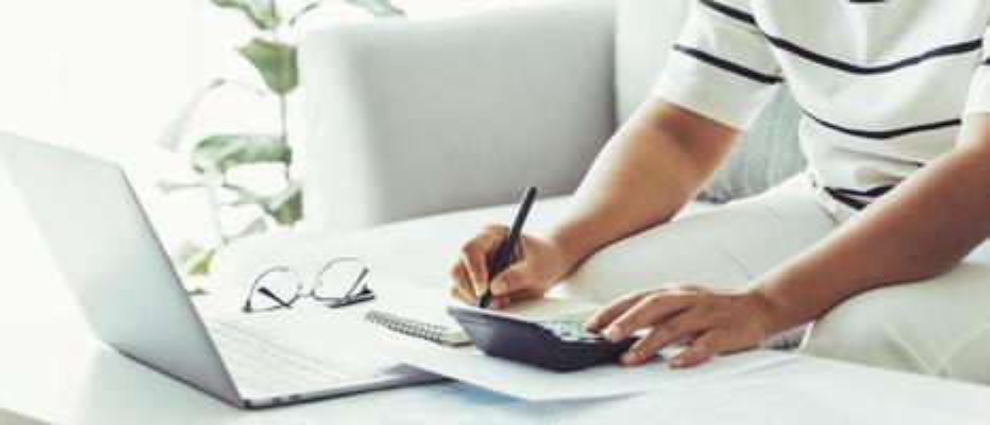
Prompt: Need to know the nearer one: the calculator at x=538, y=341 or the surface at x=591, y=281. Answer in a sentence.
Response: Of the calculator at x=538, y=341 and the surface at x=591, y=281, the camera is closer to the calculator at x=538, y=341.

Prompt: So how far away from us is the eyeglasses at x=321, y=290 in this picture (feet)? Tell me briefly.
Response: The eyeglasses at x=321, y=290 sit 7.2 ft from the camera.

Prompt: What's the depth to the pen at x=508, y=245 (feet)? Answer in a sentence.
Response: The pen at x=508, y=245 lies at roughly 7.1 ft from the camera.

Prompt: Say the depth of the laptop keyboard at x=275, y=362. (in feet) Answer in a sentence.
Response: The picture puts the laptop keyboard at x=275, y=362 at a depth of 6.3 ft.

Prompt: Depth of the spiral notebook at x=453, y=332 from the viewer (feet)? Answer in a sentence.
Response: In camera coordinates, the spiral notebook at x=453, y=332 has a depth of 6.4 ft.

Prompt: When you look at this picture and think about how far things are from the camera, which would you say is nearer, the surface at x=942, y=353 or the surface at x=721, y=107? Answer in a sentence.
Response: When the surface at x=942, y=353 and the surface at x=721, y=107 are compared by distance to the camera, the closer is the surface at x=942, y=353.

